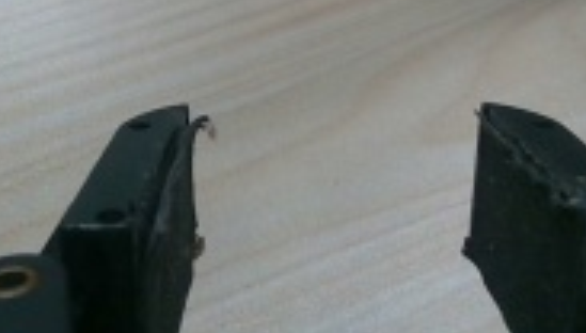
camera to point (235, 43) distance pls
Depth: 192 millimetres.
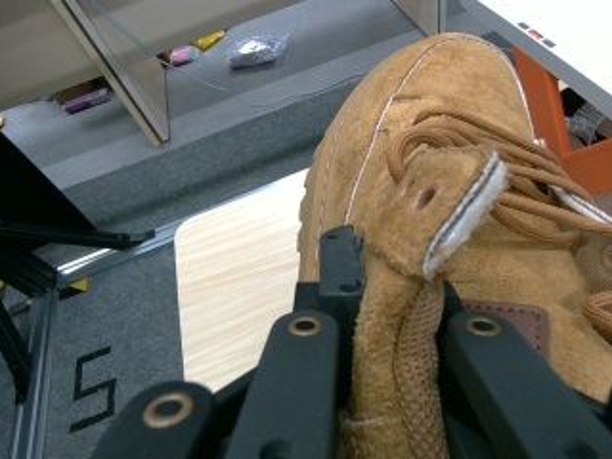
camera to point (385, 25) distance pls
Depth: 1859 millimetres.
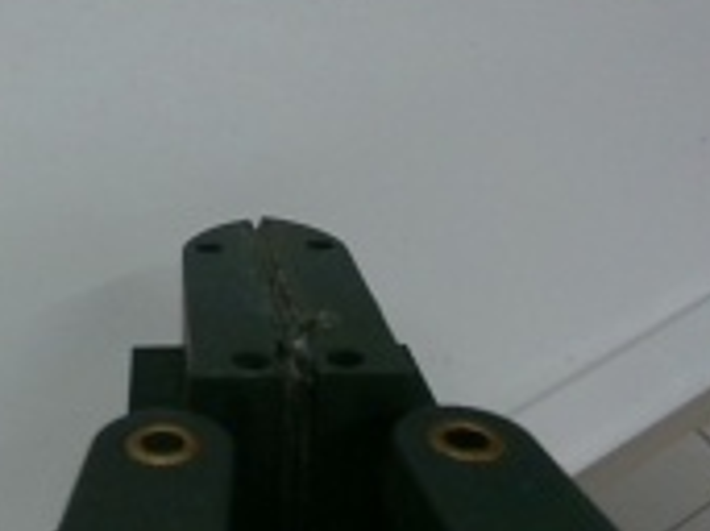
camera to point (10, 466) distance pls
Depth: 98 millimetres.
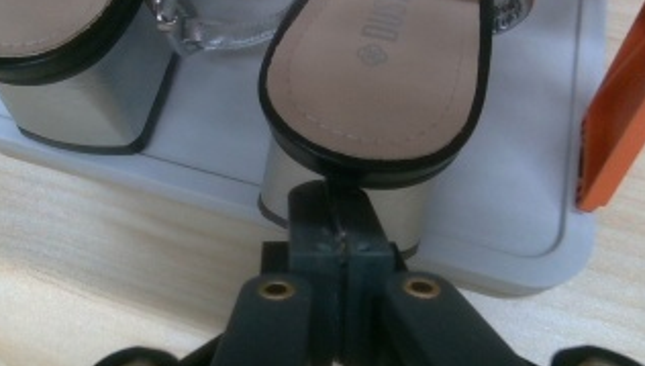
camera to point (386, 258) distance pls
Depth: 76 millimetres.
